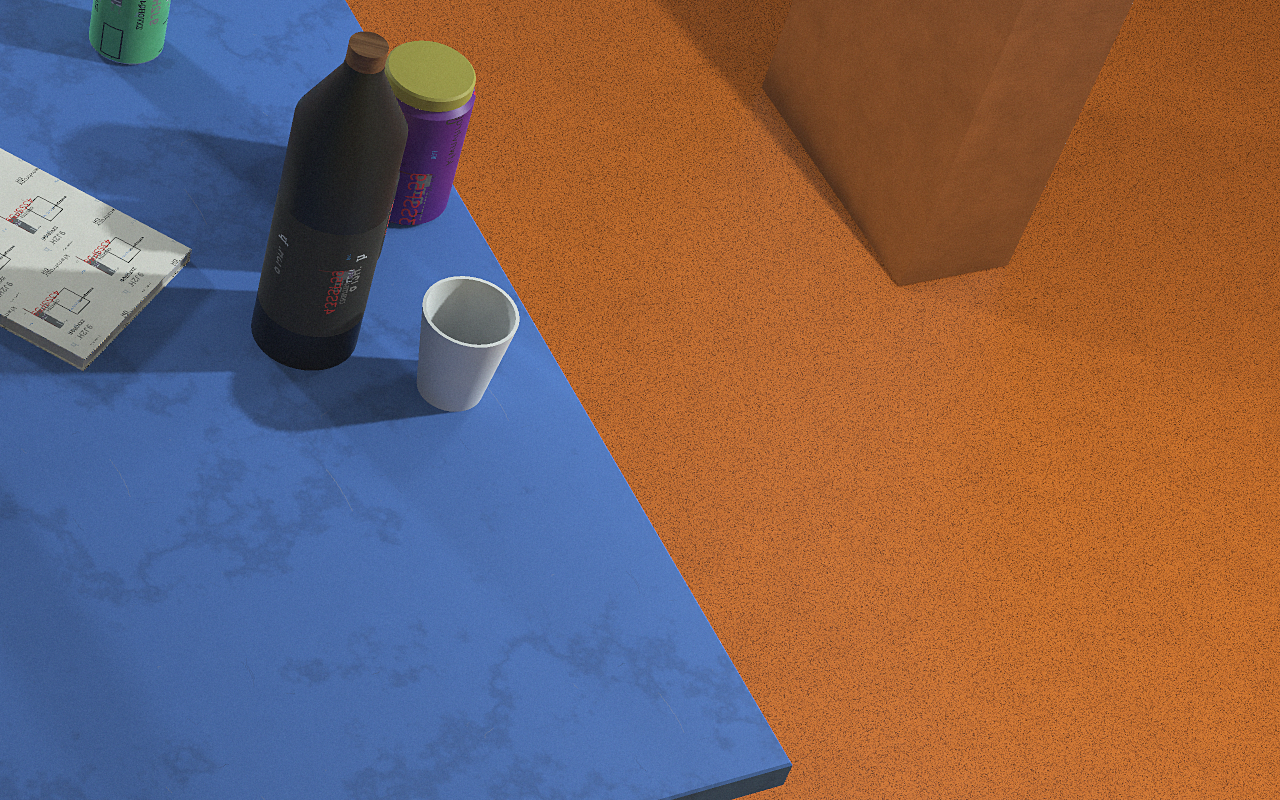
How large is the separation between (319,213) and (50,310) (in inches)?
9.79

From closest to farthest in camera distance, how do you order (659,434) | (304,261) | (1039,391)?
(304,261) → (659,434) → (1039,391)

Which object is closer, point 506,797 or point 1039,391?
point 506,797

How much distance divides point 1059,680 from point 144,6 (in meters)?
1.391

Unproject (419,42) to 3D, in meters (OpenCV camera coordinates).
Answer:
(-0.186, -0.301, 2.314)

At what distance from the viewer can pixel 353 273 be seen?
7.091 ft

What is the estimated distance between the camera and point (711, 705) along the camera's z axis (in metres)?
2.098

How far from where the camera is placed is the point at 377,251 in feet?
7.130

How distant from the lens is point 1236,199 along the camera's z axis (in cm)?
388.4

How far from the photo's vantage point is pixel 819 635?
123.64 inches

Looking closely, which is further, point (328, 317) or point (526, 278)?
point (526, 278)

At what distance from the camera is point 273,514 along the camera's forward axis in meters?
2.120

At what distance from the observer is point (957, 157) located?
3.418 metres

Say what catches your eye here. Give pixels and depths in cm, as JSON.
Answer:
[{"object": "cup", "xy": [462, 340], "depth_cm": 225.8}, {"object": "bottle", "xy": [331, 212], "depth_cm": 210.4}]

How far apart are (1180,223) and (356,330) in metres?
1.874

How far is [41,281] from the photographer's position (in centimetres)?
220.6

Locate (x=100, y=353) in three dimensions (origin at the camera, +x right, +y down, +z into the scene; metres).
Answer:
(-0.430, -0.037, 2.188)

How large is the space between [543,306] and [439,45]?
109.4cm
